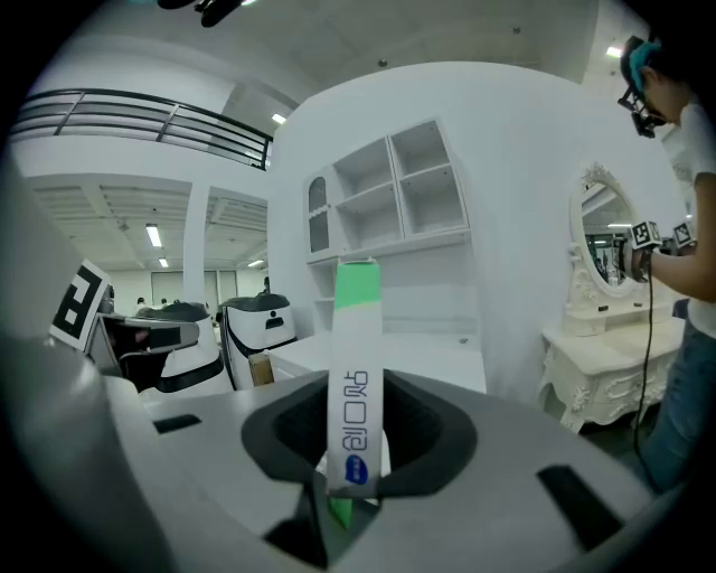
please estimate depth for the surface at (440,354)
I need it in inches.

25.9

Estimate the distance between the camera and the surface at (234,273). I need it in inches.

207.3

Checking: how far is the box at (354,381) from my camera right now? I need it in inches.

3.3

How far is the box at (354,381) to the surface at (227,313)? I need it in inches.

62.5

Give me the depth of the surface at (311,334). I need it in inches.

63.1

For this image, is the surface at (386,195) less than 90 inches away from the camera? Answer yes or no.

yes

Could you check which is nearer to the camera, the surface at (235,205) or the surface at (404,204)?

surface at (404,204)

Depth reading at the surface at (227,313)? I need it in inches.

47.3

